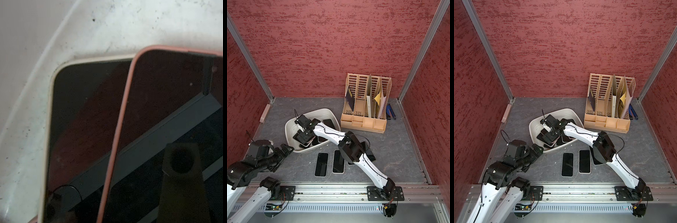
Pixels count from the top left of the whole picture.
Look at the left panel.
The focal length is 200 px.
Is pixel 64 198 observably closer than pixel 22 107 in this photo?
Yes

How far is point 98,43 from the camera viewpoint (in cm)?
13.5

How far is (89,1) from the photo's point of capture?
0.134 metres

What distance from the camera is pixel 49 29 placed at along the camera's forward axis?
136mm

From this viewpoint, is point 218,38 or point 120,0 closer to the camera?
point 218,38

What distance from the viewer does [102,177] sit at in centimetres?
11.0

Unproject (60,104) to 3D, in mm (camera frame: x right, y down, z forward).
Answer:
(-29, -4, 134)

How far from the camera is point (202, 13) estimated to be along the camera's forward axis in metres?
0.112

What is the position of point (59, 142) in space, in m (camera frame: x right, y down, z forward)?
(-0.029, 0.017, 0.129)

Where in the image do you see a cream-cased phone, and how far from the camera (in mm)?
[82, 111], 127 mm

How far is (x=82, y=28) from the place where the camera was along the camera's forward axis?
0.138 metres

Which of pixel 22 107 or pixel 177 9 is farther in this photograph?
pixel 22 107

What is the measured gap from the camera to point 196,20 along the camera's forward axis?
11.3cm

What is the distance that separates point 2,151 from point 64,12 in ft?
0.311

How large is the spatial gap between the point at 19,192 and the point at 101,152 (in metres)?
0.070

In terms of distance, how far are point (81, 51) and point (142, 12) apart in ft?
0.152

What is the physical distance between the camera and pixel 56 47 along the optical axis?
142 millimetres

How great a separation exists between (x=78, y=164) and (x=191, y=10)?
0.110 meters
